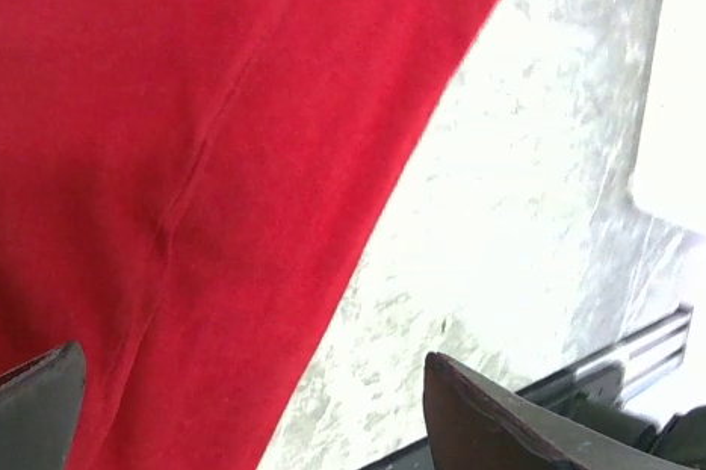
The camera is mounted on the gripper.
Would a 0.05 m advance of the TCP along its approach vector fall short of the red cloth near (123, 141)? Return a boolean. true
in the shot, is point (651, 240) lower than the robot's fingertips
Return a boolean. False.
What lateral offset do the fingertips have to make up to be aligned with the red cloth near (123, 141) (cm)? I'd say 4.8 cm to the left.
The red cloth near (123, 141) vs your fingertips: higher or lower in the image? The red cloth near (123, 141) is higher in the image.
